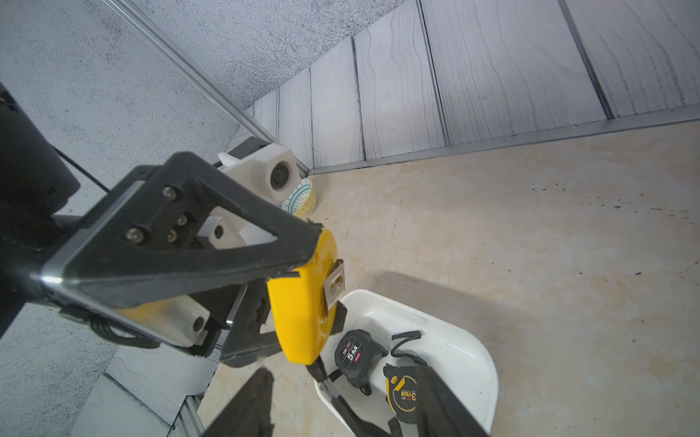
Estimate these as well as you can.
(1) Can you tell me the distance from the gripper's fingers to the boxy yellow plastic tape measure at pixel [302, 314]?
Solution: Approximately 2.7 cm.
